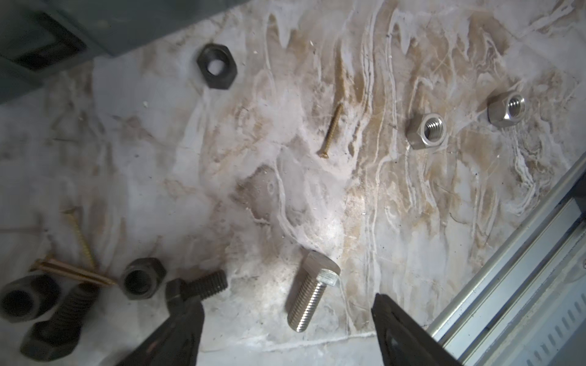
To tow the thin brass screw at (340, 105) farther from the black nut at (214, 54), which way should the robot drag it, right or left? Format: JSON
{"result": "right"}
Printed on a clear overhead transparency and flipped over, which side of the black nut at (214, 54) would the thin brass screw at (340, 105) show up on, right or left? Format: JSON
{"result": "left"}
